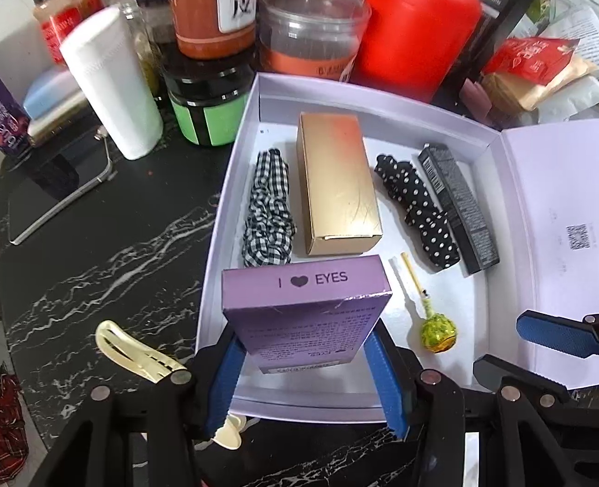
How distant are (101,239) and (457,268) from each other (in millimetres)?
294

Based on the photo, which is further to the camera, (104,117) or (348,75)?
(348,75)

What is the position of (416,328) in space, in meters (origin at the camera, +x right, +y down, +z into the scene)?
(0.087, 0.063, 0.191)

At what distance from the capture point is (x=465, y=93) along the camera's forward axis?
0.890 ft

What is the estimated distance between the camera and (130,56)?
13.8cm

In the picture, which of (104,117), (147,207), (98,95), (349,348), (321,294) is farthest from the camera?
(147,207)

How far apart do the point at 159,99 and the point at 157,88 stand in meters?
0.02

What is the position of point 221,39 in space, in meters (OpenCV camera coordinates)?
(-0.051, -0.133, 0.145)

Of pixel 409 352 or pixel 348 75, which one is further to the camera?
pixel 348 75

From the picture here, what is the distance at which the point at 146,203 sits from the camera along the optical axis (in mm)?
204

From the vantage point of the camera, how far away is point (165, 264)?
0.19 meters

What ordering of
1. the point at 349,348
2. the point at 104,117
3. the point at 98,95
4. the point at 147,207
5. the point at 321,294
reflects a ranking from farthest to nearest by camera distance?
the point at 147,207 → the point at 104,117 → the point at 98,95 → the point at 349,348 → the point at 321,294

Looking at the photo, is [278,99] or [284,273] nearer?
[284,273]

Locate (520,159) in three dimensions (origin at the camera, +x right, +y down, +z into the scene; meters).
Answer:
(0.188, -0.073, 0.180)

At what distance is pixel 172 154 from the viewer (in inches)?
8.67

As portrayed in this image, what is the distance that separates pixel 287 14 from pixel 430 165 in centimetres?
16.9

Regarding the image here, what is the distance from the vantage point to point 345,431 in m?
0.17

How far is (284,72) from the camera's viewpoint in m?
0.19

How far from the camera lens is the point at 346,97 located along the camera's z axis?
0.651 feet

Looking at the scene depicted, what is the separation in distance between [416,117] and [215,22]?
17.1cm

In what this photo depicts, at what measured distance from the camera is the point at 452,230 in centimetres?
21.6

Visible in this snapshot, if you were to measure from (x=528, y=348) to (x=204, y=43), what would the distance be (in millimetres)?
306

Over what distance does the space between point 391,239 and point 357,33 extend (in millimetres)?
162
